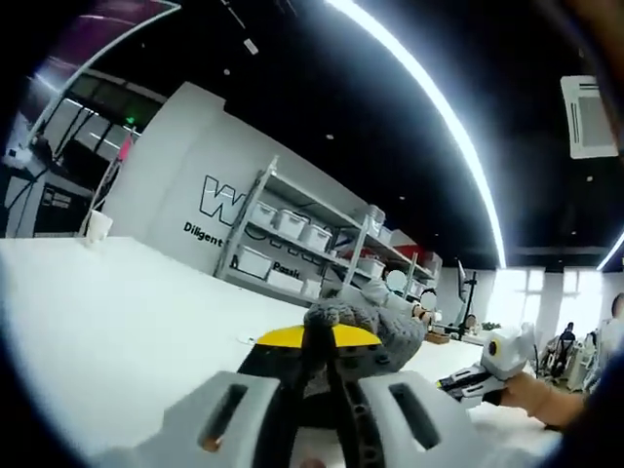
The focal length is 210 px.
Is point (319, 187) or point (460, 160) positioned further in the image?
point (319, 187)

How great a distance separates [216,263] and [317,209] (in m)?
1.492

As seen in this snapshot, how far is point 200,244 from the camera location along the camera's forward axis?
7.341 feet

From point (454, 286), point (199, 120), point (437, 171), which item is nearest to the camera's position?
point (199, 120)

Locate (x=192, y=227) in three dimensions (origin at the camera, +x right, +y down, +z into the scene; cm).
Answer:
(-149.2, -7.6, 217.5)

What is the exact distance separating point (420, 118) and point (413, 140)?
37.2cm

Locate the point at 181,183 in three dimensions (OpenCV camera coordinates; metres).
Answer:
(-1.617, -0.604, 2.053)

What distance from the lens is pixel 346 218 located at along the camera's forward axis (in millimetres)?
2725

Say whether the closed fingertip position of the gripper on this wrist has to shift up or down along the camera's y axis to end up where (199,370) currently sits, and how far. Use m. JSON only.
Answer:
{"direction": "down", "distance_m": 0.110}

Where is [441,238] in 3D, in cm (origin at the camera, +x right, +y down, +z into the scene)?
(289.6, 10.3, 414.1)

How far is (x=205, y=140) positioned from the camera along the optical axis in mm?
2169

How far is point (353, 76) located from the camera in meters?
1.548

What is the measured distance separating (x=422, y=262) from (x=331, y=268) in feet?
9.777

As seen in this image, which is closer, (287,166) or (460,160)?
(460,160)

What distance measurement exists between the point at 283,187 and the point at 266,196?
1.240 ft

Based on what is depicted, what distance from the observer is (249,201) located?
7.996 ft

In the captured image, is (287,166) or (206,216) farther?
(287,166)

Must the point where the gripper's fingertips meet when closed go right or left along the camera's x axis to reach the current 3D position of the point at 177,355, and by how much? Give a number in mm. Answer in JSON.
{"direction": "left", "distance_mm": 167}

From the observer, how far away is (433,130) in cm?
182.9

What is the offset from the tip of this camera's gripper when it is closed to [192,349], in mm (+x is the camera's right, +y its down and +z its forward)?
(-166, 107, 87)

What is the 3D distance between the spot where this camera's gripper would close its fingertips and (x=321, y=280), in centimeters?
312.9

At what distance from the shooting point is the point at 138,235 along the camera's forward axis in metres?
1.663

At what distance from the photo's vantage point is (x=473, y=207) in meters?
2.705

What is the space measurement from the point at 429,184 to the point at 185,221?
133.89 inches

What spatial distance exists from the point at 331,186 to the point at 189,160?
225.1 cm

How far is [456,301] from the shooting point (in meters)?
4.323

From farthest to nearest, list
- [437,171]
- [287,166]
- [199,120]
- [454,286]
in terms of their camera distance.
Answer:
[454,286] → [287,166] → [437,171] → [199,120]
